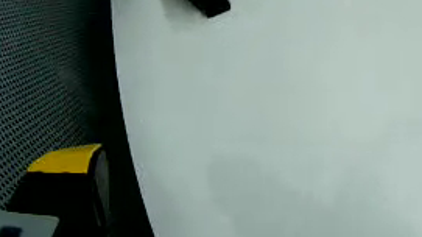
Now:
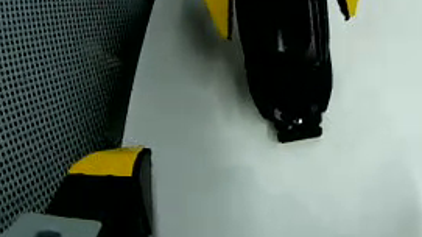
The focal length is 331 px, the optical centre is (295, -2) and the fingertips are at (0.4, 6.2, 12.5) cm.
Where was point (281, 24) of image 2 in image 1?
out of view
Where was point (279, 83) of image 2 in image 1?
out of view
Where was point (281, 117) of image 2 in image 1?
[206, 5]
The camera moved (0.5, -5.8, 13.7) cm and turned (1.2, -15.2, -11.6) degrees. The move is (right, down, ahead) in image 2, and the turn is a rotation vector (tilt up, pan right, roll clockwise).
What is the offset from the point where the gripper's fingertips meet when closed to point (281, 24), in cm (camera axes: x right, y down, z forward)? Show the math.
Match in image 1: out of view, so can't triangulate
Estimated depth ≈ 14.8 cm
Right of the camera = (x − centre x) × depth / focal length = (281 − 295) × 14.8 / 331 = -0.6 cm
Down from the camera = (y − centre y) × depth / focal length = (24 − (-2)) × 14.8 / 331 = 1.2 cm
From the fingertips = (right, down, depth) − fingertips = (-0.6, 1.2, 14.8) − (0.4, 6.2, 12.5) = (-1.0, -5.0, 2.3) cm
Between the fingers? no
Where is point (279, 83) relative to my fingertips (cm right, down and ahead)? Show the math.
Match in image 1: out of view, so can't triangulate
Estimated depth ≈ 15.4 cm
Right of the camera = (x − centre x) × depth / focal length = (279 − 295) × 15.4 / 331 = -0.7 cm
Down from the camera = (y − centre y) × depth / focal length = (83 − (-2)) × 15.4 / 331 = 4.0 cm
From the fingertips = (right, down, depth) − fingertips = (-0.7, 4.0, 15.4) − (0.4, 6.2, 12.5) = (-1.1, -2.2, 2.9) cm
Between the fingers? no
